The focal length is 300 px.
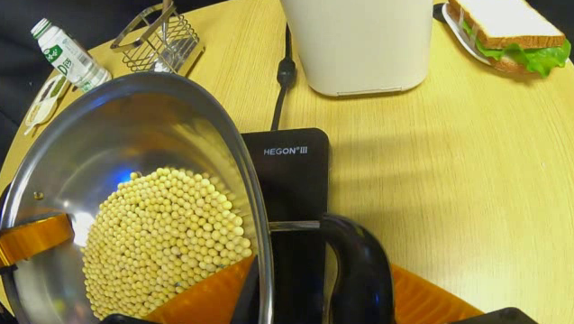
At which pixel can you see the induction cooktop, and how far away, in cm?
(294,168), 20.8 cm

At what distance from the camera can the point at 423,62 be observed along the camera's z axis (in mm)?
227

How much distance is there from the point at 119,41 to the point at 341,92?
0.319 metres

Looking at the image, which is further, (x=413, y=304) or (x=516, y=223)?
(x=516, y=223)

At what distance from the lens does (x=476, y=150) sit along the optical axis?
21.5 centimetres

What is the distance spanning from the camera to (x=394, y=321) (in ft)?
0.266

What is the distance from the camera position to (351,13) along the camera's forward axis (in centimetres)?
17.9

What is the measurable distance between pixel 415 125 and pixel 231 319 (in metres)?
0.234

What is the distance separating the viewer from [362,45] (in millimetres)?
209

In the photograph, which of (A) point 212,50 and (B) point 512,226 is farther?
(A) point 212,50

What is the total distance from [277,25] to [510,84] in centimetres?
33.1

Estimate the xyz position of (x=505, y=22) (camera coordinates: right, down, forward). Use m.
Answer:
(0.222, -0.157, 0.197)

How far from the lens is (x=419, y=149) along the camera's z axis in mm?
235

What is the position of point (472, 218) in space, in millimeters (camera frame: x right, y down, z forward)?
(146, 56, 192)

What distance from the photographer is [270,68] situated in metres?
0.343

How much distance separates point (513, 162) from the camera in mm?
196

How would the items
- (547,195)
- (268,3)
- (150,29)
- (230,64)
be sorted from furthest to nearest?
(268,3) → (230,64) → (150,29) → (547,195)

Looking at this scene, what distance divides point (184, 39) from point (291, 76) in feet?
0.648
